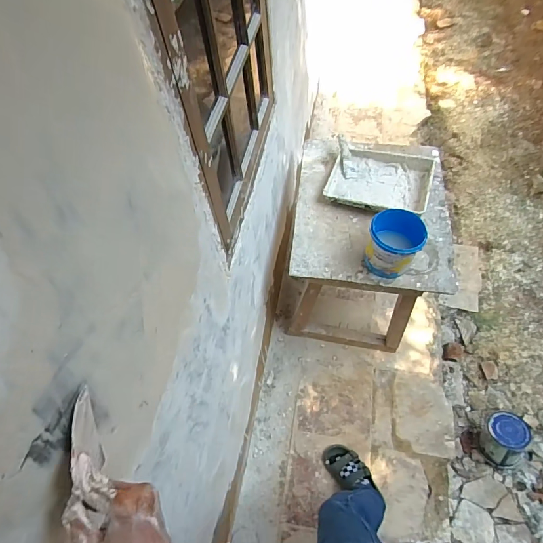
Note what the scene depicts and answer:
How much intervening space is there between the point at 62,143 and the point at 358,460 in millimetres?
1369

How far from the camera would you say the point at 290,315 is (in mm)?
1705

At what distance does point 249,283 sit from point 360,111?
192.9 centimetres

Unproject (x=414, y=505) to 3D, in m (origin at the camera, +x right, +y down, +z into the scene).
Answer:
(0.511, 0.834, 1.303)

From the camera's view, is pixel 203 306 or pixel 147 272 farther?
pixel 203 306

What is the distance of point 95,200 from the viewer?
394 millimetres

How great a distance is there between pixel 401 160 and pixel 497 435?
3.578ft

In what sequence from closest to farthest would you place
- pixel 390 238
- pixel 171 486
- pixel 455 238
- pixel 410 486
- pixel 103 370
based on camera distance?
pixel 103 370 → pixel 171 486 → pixel 390 238 → pixel 410 486 → pixel 455 238

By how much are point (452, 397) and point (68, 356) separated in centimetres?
166.2

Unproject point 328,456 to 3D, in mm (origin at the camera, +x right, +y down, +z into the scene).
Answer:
(214, 686, 1372)

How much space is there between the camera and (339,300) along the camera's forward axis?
175.5 centimetres

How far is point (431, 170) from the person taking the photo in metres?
1.38

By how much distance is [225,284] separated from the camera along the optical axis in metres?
0.90

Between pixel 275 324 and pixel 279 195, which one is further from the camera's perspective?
pixel 275 324

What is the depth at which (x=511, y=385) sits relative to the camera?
65.19 inches

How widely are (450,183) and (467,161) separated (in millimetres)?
265

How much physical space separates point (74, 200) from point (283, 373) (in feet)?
4.34

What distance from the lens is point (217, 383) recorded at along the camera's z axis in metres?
0.93

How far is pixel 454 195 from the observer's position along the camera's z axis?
2300mm

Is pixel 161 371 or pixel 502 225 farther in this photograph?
pixel 502 225

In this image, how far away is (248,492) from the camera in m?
1.34

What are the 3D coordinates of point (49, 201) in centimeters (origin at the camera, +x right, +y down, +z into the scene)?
(-19.3, -6.1, 33.4)

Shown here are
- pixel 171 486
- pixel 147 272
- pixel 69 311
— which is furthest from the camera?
pixel 171 486
